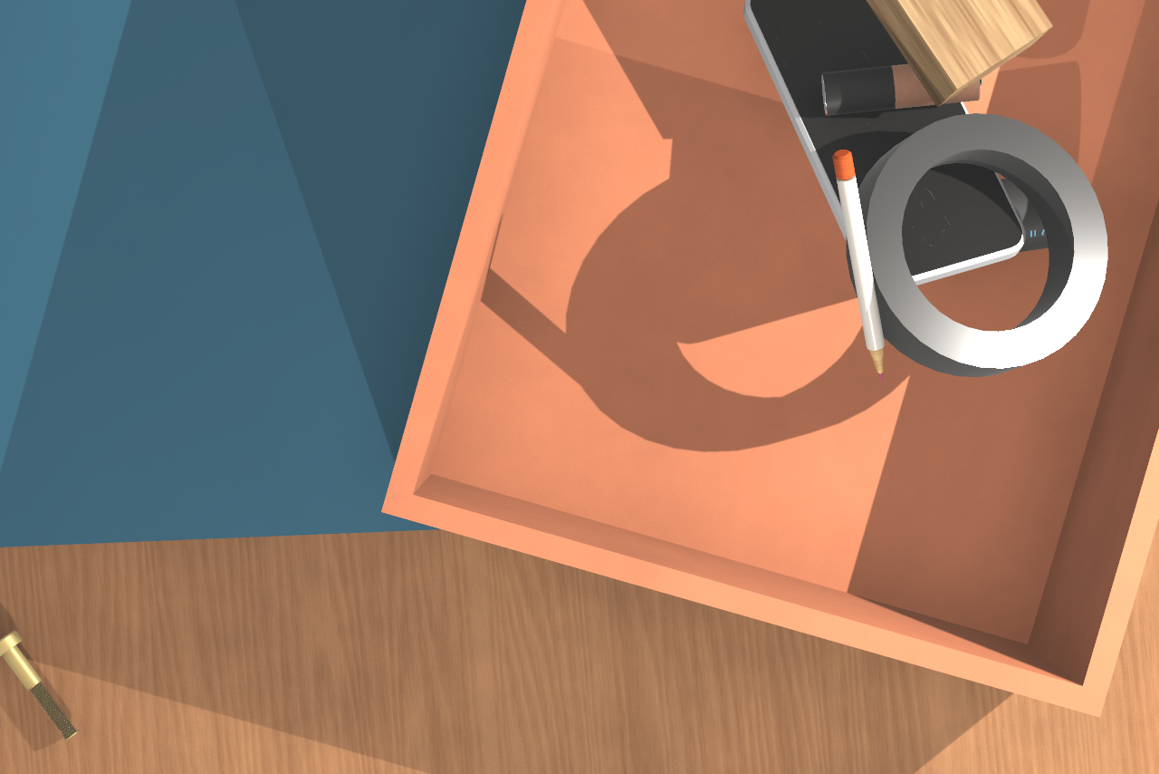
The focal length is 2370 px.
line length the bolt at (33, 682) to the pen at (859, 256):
41.8 cm.
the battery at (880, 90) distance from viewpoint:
99.5 cm.
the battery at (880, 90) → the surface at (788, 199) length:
8.4 cm.
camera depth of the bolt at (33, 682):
106.0 cm.
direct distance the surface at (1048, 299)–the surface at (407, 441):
27.3 cm.
